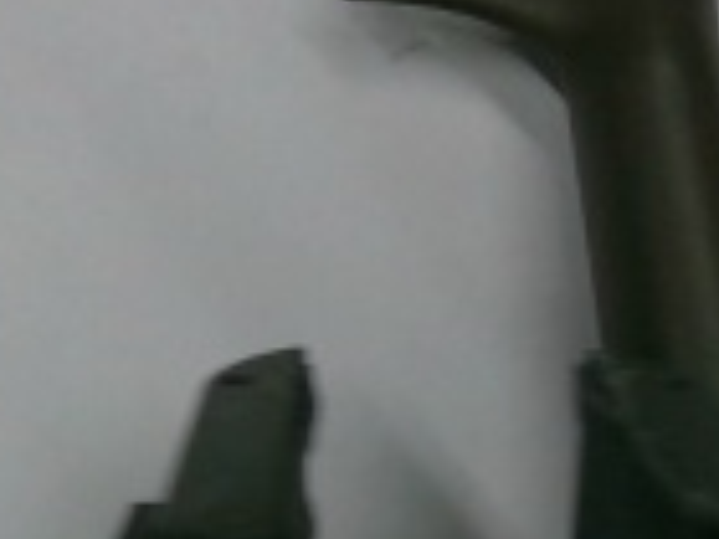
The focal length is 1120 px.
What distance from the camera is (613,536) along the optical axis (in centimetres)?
8.4

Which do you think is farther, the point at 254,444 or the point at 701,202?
the point at 701,202

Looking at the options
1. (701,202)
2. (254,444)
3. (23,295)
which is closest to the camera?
(254,444)

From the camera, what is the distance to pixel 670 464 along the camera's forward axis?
3.06 inches

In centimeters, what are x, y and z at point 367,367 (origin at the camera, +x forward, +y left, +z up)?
(13.0, -0.1, -1.2)

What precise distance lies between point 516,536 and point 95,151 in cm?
6.9

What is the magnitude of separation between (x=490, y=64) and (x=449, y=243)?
0.085 feet

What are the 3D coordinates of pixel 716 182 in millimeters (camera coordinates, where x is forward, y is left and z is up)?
(113, -36, 8)

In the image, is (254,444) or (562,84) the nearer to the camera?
(254,444)

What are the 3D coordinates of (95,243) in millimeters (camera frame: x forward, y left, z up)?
(135, 32, 3)

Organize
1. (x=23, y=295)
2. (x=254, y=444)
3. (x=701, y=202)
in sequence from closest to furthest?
(x=254, y=444), (x=701, y=202), (x=23, y=295)

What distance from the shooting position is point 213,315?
0.132m

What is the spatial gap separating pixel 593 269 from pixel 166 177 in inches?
2.07

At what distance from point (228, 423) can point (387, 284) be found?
0.050 metres

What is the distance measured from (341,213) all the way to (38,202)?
0.121 ft

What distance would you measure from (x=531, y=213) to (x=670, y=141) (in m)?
0.022

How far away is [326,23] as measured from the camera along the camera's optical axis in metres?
0.148

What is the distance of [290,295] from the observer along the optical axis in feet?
0.437

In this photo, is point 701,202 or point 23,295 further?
point 23,295

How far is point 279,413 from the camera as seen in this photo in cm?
8.8

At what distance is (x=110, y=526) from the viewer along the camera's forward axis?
12.2cm

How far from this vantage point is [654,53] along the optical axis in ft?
0.436

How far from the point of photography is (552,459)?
126 mm
